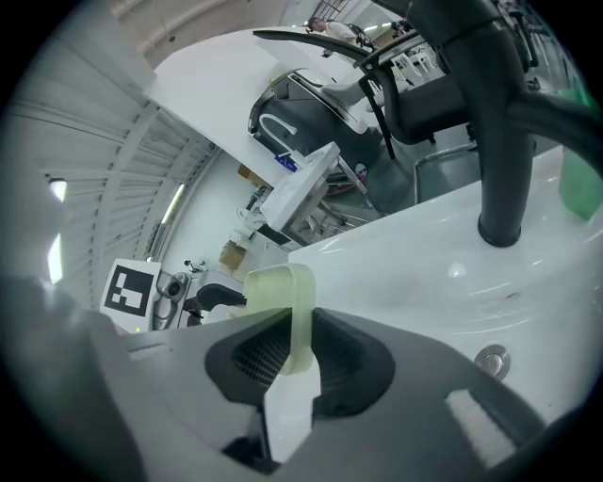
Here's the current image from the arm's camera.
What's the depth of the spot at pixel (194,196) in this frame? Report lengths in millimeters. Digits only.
3790
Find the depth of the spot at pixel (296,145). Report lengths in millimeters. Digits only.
1012
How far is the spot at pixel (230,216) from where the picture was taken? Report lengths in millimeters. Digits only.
4404
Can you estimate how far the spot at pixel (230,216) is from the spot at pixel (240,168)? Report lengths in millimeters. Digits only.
2801
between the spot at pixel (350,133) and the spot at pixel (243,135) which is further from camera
spot at pixel (243,135)
